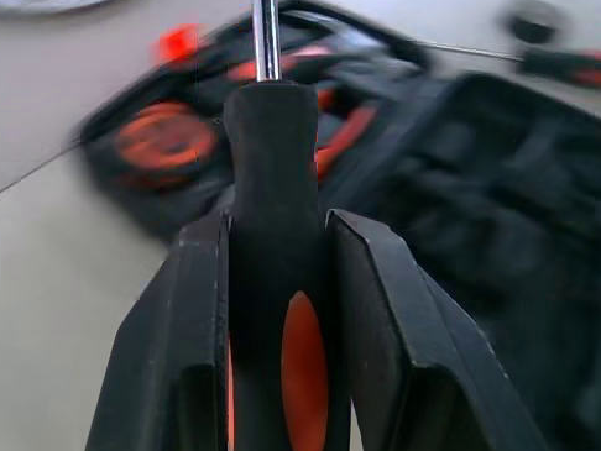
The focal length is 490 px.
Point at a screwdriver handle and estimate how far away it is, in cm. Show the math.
Position in the image: (597, 71)
Opposite edges: (572, 84), (575, 52)
Apparent span = sqrt((575 - 572)^2 + (84 - 52)^2) = 32 px
Physical span ≈ 2.4 cm
Distance = focal length * physical span / apparent span = 490 * 2.4 / 32 = 36.8 cm
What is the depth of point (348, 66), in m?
0.326
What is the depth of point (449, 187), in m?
0.265
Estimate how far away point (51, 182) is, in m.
0.258
